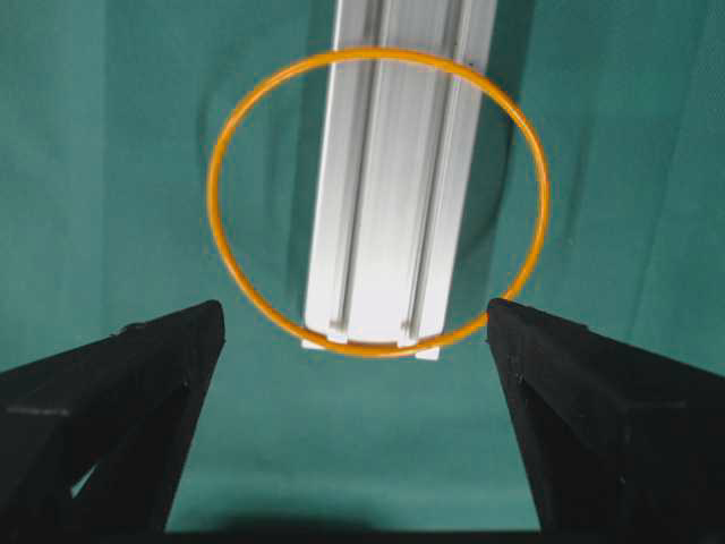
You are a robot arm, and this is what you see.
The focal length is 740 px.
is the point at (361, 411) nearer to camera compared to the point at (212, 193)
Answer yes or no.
No.
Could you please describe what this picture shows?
A thin orange ring lies over the end of a silvery grooved metal bar on a green surface, with two dark gripper fingers reaching in from the lower corners.
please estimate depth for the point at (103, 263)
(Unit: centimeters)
33.2 cm.
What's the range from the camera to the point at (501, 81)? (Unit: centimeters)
31.4 cm.
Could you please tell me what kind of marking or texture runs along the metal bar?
Straight lengthwise grooves
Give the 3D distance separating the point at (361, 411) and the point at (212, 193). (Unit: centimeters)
13.4 cm.
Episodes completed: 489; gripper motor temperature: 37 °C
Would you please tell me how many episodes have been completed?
So far, 489 episodes have been completed.
